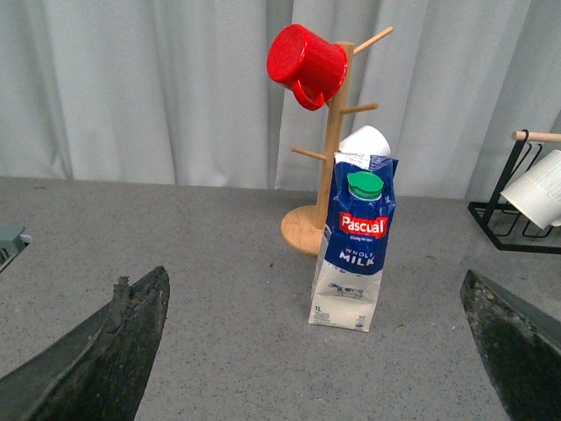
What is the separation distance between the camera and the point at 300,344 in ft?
1.33

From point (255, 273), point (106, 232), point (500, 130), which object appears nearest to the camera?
point (255, 273)

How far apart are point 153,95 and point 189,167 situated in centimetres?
14.8

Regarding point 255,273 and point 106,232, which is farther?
point 106,232

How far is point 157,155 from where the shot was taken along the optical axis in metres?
0.66

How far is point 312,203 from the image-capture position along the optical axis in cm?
66.6

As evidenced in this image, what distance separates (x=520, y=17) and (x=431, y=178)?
287 millimetres

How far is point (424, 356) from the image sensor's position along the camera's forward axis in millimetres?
400

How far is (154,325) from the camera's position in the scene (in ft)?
0.29

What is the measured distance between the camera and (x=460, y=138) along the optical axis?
64.3 cm

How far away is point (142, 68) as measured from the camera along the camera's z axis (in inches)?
22.69

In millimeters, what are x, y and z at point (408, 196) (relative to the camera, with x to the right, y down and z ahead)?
(259, -40, 709)

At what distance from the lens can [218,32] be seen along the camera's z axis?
546 millimetres

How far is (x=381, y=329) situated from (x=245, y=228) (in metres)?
0.27

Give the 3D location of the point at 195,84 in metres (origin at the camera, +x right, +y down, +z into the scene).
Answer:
(-0.145, -0.225, 0.596)

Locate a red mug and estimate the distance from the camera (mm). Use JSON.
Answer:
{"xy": [308, 60], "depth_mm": 373}

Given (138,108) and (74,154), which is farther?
(74,154)

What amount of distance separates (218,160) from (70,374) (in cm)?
63.2
